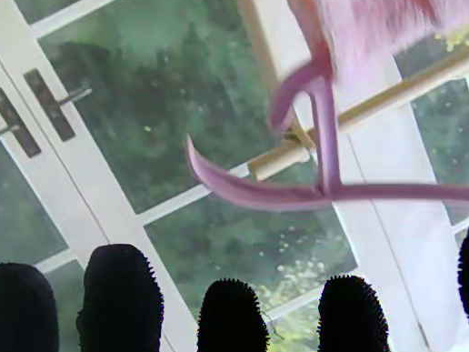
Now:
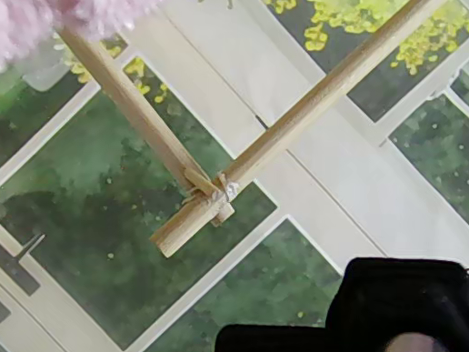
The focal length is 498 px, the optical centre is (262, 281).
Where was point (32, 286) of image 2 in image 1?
[67, 134]
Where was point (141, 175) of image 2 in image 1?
[197, 64]
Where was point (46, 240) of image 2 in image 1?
[92, 95]
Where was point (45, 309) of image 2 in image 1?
[75, 158]
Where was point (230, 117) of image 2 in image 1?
[287, 34]
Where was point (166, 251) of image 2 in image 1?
[259, 178]
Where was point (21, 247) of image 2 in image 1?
[66, 94]
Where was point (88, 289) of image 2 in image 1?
[120, 152]
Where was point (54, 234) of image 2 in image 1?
[101, 92]
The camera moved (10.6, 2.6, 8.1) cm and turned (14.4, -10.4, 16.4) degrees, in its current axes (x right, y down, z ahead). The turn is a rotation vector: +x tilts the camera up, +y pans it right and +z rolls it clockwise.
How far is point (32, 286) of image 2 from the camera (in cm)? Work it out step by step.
Same point in image 1: (67, 134)
Lens distortion: small
Corrected for the turn = (67, 134) rotated by (-14.4, 10.4, -16.4) degrees = (155, 309)
Parallax in x = 155 - 32 = 123 px
Pixels from centre = 155 - 262 = -107 px
Depth = (focal length * move right - pixels from centre * move ahead) / parallax = (498 * 10.6 - (-107) * 8.1) / 123 = (5278.8 - (-866.7)) / 123 = 6145.5 / 123 = 50.0 cm
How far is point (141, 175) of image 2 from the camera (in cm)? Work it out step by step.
Same point in image 1: (197, 64)
Lens distortion: small
Corrected for the turn = (197, 64) rotated by (-14.4, 10.4, -16.4) degrees = (252, 214)
Parallax in x = 252 - 141 = 111 px
Pixels from centre = 252 - 262 = -10 px
Depth = (focal length * move right - pixels from centre * move ahead) / parallax = (498 * 10.6 - (-10) * 8.1) / 111 = (5278.8 - (-81)) / 111 = 5359.8 / 111 = 48.3 cm
